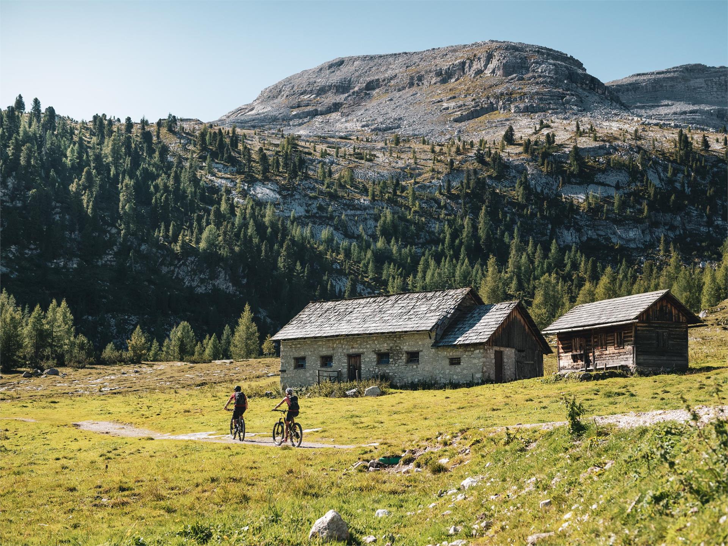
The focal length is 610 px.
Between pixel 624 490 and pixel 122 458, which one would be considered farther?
pixel 122 458

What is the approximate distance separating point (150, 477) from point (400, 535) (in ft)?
32.0

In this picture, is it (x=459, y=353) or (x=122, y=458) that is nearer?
(x=122, y=458)

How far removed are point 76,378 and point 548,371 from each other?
54934 millimetres

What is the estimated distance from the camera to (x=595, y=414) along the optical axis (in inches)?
906

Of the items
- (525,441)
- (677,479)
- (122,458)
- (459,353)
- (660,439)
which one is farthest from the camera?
(459,353)

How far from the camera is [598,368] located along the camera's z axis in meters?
47.0

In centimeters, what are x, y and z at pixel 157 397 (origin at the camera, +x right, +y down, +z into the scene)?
(-1805, 1090, 5303)

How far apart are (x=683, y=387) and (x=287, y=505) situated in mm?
24451

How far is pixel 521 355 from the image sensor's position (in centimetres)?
5097

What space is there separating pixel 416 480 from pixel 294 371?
124 ft

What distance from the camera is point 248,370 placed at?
3088 inches

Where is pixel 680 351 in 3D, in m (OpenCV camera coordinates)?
(23.26, 5.79, 44.72)

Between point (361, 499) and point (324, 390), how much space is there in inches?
1230

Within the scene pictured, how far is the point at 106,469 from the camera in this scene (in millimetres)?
21109

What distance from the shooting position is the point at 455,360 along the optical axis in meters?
47.9

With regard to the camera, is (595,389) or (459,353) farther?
(459,353)

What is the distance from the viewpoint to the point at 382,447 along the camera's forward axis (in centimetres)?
2209

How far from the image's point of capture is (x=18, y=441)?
29.1 m

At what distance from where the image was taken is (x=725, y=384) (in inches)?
1150

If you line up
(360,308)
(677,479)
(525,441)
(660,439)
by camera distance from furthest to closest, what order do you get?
1. (360,308)
2. (525,441)
3. (660,439)
4. (677,479)

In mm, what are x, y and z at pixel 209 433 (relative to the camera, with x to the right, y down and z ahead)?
(-7720, 8003, 30281)

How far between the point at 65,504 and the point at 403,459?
10133 mm
